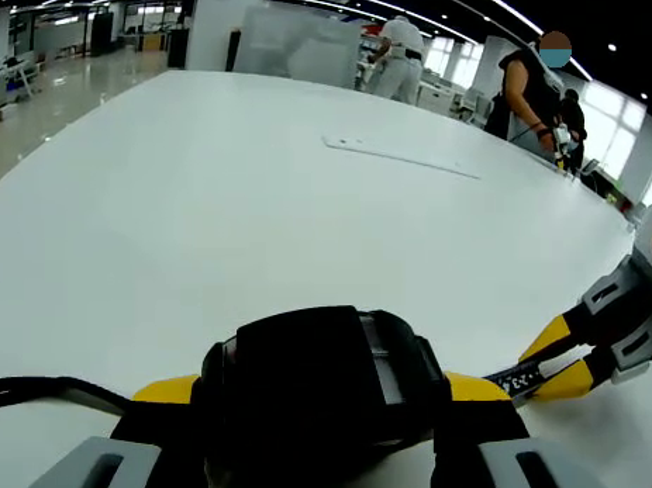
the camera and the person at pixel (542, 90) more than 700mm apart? yep
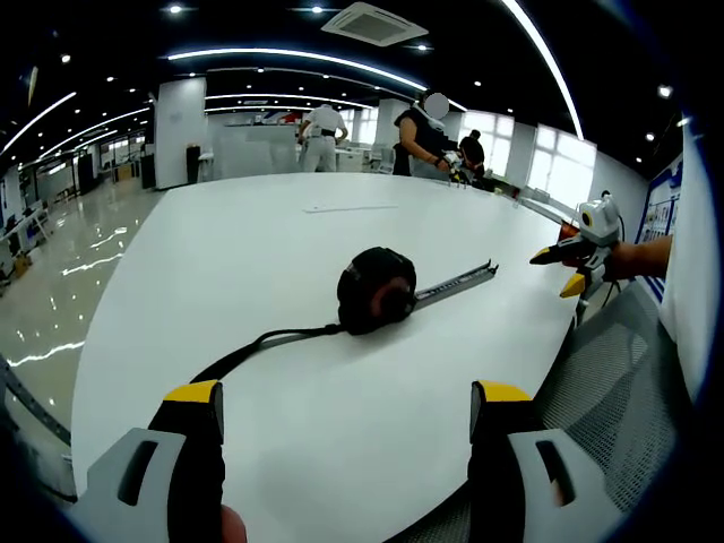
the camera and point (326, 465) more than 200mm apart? nope
